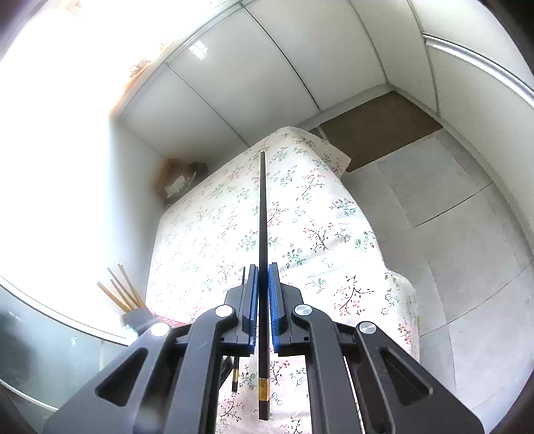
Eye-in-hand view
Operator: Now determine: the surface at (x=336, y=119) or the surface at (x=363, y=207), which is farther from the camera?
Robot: surface at (x=336, y=119)
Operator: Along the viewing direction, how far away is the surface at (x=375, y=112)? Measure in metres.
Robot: 0.776
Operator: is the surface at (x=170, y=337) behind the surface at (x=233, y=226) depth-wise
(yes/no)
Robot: No
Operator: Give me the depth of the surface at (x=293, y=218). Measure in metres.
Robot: 0.362
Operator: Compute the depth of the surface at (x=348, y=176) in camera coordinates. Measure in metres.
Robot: 0.716
